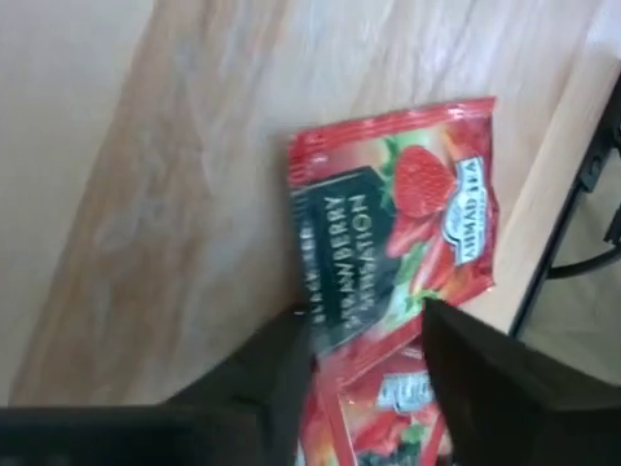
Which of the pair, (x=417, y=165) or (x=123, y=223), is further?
(x=417, y=165)

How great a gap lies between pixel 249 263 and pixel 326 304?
0.023 metres

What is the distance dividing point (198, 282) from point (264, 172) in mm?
22

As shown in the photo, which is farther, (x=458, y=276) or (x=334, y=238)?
(x=458, y=276)

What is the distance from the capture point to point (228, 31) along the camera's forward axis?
62mm

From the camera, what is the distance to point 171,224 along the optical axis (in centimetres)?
6.6

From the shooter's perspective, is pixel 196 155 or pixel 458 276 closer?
pixel 196 155

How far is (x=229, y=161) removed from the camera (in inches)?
2.65

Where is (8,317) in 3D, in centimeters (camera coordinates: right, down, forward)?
(-4.2, 1.2, 5.8)

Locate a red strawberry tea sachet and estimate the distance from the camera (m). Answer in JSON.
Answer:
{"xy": [390, 212], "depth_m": 0.094}

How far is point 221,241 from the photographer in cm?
7.1

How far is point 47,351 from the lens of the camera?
63 millimetres

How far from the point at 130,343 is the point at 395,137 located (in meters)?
0.065

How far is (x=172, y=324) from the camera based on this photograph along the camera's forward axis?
7.2 centimetres

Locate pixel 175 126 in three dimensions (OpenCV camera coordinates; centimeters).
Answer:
(-2.0, -1.6, 6.2)

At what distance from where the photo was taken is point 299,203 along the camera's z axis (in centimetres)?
7.9

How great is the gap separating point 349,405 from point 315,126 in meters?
0.071

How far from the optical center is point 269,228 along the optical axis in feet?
0.251
